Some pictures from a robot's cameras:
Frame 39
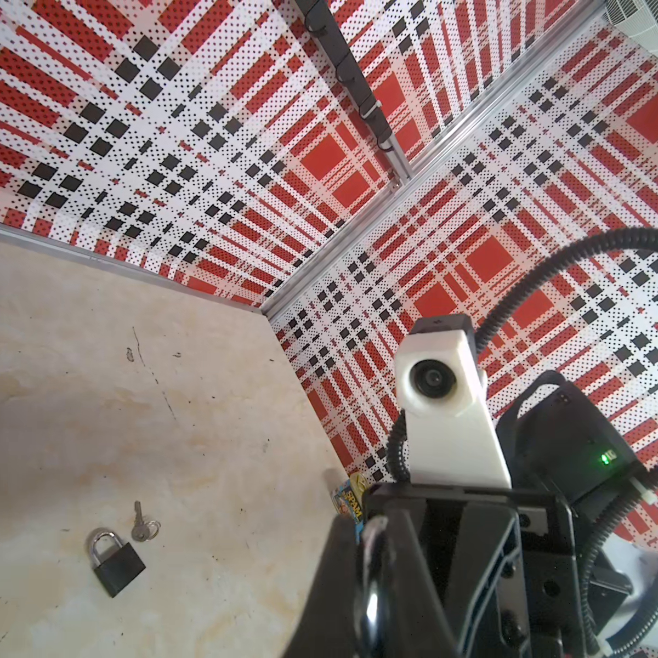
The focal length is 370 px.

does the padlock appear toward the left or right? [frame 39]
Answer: left
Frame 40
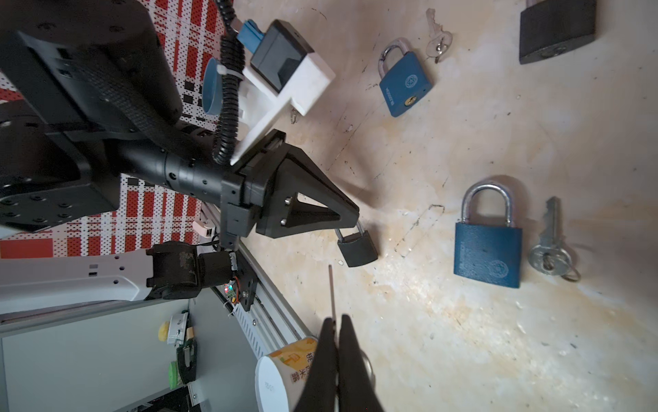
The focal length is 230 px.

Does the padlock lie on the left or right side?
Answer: right
